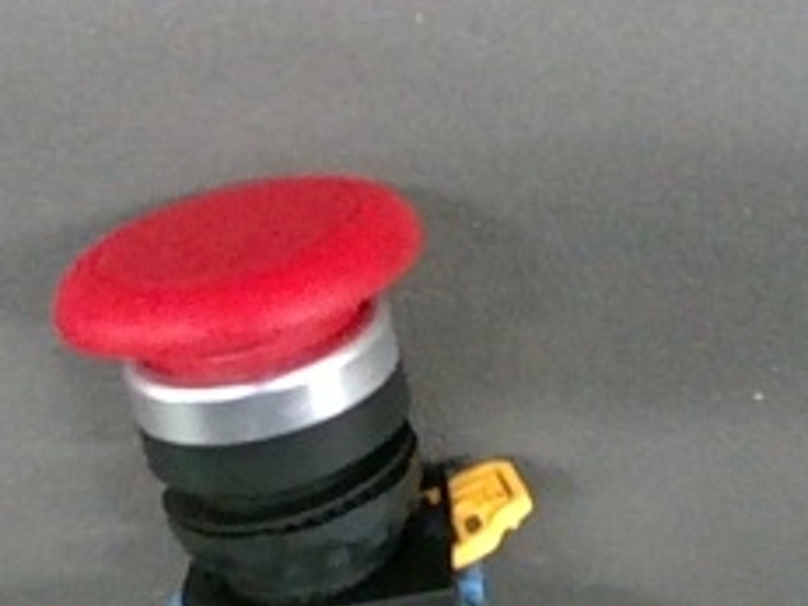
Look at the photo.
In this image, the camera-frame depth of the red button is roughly 5.5 inches.
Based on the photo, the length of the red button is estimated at 1.6 inches.
